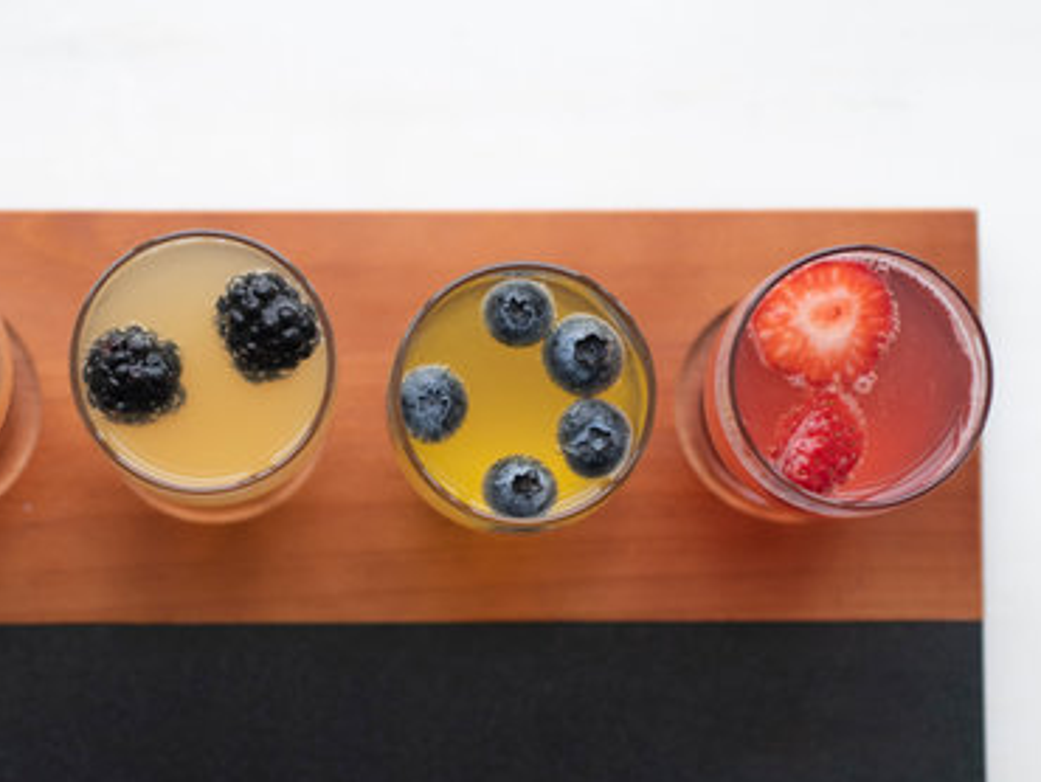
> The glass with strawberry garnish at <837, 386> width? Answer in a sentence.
From the image, the width of the glass with strawberry garnish at <837, 386> is estimated at 6.2cm.
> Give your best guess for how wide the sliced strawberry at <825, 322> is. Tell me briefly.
Edge to edge, the sliced strawberry at <825, 322> spans 3.4cm.
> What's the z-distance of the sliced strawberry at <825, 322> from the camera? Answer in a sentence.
Relative to the camera, the sliced strawberry at <825, 322> sits at a depth of 33.4cm.
